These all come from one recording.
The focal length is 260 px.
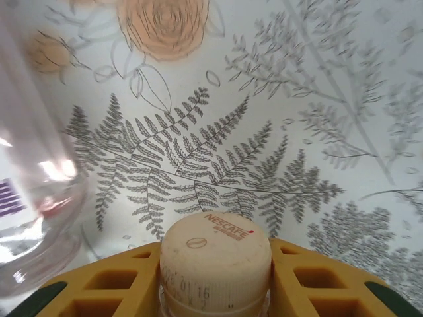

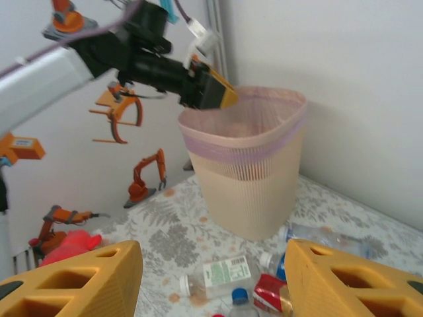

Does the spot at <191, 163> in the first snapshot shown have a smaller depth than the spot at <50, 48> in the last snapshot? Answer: Yes
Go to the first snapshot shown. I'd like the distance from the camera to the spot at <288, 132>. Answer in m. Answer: 0.143
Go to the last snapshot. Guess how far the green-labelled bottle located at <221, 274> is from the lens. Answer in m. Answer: 0.526
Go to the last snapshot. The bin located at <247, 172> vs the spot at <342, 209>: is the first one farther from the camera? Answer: No
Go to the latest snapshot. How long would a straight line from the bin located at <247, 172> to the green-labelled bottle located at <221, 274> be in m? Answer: 0.216
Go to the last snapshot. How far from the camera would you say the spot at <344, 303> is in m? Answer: 0.055
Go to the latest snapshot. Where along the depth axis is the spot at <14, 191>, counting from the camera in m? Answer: 0.658
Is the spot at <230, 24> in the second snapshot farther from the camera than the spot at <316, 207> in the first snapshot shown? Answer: Yes
